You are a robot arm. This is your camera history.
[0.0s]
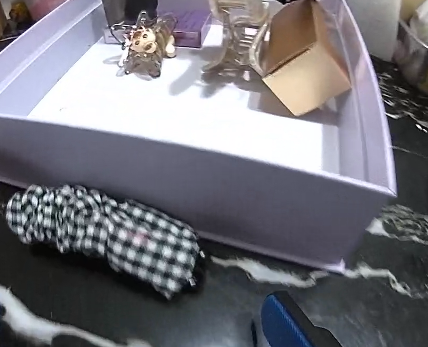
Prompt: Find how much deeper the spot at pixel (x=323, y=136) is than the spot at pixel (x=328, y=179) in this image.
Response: about 92 millimetres

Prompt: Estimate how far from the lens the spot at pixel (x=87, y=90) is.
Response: about 228 millimetres

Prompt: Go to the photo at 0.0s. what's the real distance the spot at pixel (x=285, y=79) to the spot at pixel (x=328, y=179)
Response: about 101 millimetres

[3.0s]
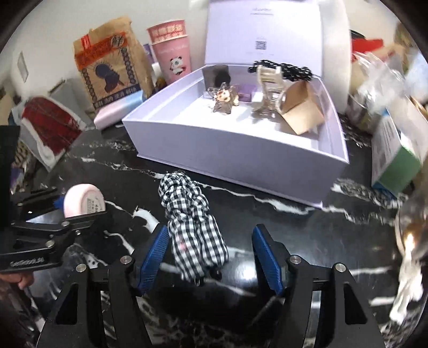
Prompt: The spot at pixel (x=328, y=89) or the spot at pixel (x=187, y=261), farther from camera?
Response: the spot at pixel (x=328, y=89)

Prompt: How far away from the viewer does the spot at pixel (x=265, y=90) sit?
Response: about 185 millimetres

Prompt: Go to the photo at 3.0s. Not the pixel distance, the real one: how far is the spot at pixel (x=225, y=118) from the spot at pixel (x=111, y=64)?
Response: about 304 millimetres

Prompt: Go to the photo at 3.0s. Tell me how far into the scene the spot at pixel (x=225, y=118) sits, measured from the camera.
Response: about 227 millimetres

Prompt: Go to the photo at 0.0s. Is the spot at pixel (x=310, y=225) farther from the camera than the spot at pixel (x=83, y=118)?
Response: nope

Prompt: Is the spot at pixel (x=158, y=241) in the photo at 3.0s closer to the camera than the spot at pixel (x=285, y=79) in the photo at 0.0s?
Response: yep

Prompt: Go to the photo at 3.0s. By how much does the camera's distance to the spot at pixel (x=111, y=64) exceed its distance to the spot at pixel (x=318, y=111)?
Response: about 102 millimetres

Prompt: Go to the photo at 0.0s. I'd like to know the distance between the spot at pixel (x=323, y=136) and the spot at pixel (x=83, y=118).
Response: about 158 millimetres

